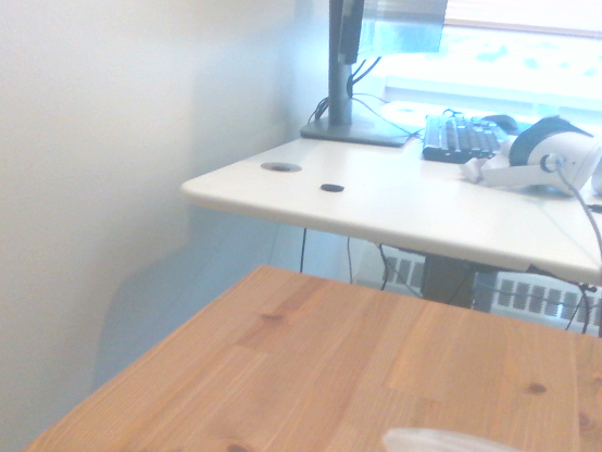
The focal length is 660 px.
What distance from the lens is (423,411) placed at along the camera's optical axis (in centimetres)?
47.4

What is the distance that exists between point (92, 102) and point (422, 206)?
0.490 metres

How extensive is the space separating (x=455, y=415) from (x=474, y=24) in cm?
231.0

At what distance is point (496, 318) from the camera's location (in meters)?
0.638

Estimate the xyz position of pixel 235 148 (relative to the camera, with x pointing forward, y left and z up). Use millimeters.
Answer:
(1305, 130, 154)

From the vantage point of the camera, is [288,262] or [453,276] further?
[288,262]

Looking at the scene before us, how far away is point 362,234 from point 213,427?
1.634 ft

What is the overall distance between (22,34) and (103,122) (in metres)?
0.179

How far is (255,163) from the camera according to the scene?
1.180 metres

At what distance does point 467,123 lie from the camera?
5.648 feet

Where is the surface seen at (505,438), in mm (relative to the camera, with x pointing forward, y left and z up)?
(450, -140, -145)

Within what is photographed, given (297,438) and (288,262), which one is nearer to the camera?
(297,438)

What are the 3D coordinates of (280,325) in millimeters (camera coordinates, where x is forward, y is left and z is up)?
(582, 18, -89)

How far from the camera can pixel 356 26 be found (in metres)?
1.162

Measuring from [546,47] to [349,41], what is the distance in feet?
5.095

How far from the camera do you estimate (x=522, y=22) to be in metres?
2.465

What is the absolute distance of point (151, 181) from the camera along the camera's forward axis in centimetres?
103.4

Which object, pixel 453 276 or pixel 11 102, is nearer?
pixel 11 102

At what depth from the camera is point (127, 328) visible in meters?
1.035

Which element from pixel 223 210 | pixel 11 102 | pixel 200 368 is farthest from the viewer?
pixel 223 210

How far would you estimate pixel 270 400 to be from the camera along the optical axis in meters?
0.468

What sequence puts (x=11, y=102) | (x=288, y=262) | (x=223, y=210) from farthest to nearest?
(x=288, y=262) > (x=223, y=210) > (x=11, y=102)

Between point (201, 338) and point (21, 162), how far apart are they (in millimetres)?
366
